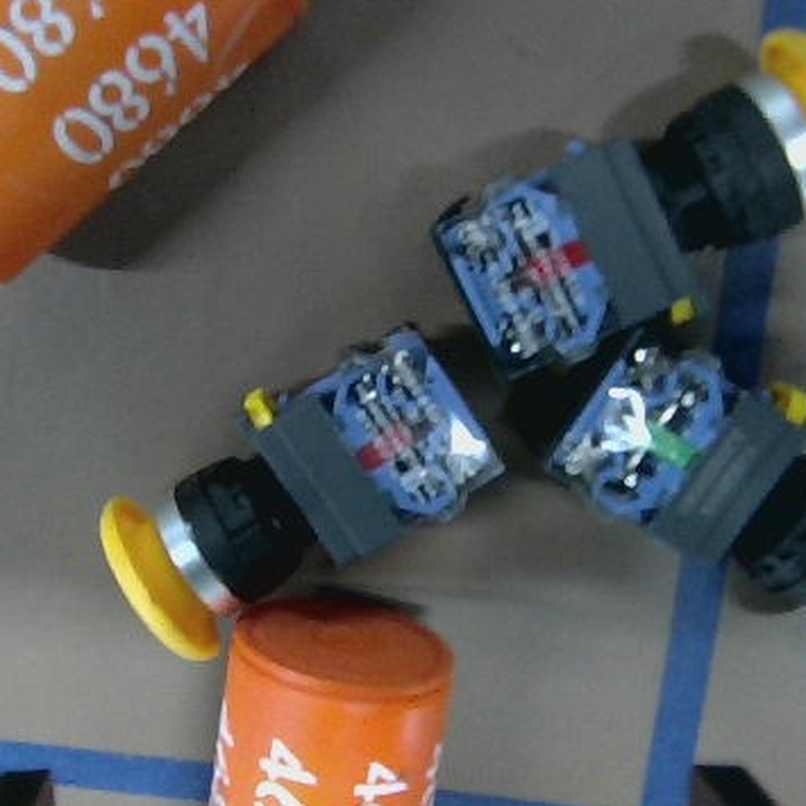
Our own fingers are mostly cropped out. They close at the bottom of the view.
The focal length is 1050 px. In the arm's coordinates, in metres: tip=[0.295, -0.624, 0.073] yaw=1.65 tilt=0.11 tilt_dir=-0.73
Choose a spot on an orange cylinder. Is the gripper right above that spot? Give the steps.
Orange cylinder: at (325, 788)
Going straight down, the gripper lands at: (379, 670)
Offset right in the image ≈ -0.010 m
Offset up in the image ≈ -0.020 m
Image right, in the arm's axes = (cos(yaw), sin(yaw)) = (cos(1.65), sin(1.65)) = (-0.079, 0.997)
Image up, in the arm's axes = (-sin(yaw), cos(yaw)) = (-0.997, -0.079)
Move = offset right × image right + offset up × image up = -0.010 × (-0.079, 0.997) + (-0.020) × (-0.997, -0.079) = (0.021, -0.008) m
Goal = tip + move = (0.295, -0.624) + (0.021, -0.008) = (0.316, -0.632) m
Distance to move = √(0.021² + (-0.008)²) = 0.022 m
Lined up (within 0.02 m)? 0.022 ≥ 0.02, so no
